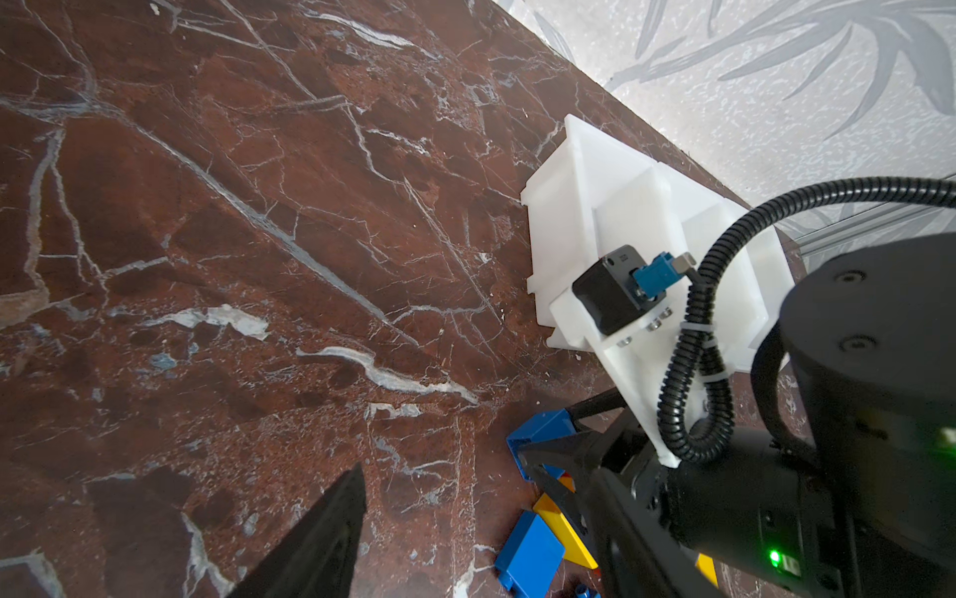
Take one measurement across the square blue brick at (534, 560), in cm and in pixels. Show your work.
Real size ≈ 3.7 cm
Edges: (506, 543), (555, 573)
Size in the image = √((555 − 506)² + (573 − 543)²) = 57 px
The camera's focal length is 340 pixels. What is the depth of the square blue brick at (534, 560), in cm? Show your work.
Depth = focal length × real size / size in the image = 340 × 3.7 / 57 = 22.1 cm
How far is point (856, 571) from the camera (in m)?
0.111
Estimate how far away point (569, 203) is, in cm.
27.5
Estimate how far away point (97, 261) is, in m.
0.175
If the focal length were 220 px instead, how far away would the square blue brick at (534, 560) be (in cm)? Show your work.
Depth = focal length × real size / size in the image = 220 × 3.7 / 57 = 14.3 cm
